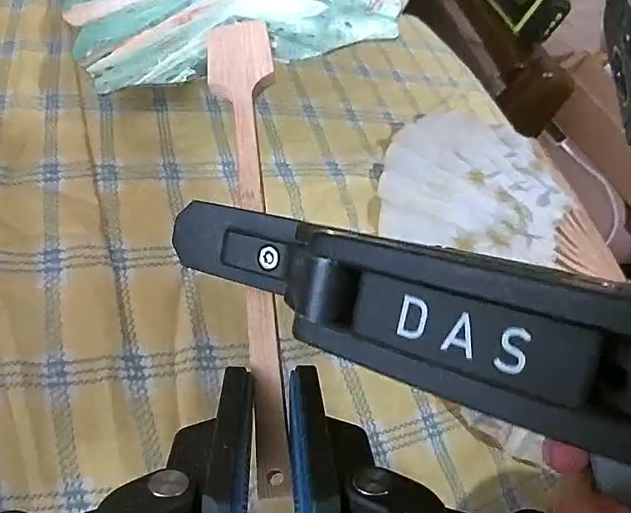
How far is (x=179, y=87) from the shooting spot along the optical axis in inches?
10.35

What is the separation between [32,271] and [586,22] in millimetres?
1197

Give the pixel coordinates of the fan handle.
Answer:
(264,349)

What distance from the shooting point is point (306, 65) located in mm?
317

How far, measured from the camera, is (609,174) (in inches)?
32.27

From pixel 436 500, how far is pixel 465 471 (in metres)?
0.146

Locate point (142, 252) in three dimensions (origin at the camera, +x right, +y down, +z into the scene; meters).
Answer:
(-0.070, -0.002, 0.202)

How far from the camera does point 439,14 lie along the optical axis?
69.9 centimetres

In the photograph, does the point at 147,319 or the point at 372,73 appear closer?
the point at 147,319

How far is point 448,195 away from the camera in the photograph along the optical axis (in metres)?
0.292

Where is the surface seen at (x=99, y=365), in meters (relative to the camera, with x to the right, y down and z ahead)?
(-0.077, 0.039, 0.170)

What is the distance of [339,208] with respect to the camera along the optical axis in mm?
258

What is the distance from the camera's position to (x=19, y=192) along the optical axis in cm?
19.2

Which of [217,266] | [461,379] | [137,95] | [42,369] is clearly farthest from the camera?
[137,95]

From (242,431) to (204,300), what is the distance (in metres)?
0.113

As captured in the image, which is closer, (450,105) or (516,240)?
(516,240)

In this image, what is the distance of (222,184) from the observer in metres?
0.238

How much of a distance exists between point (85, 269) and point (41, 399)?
0.183ft
